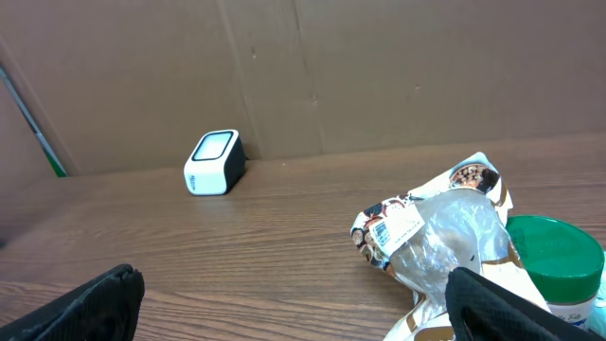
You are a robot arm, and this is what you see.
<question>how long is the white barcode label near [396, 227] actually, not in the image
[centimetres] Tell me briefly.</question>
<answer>Looks like 4.6cm.</answer>
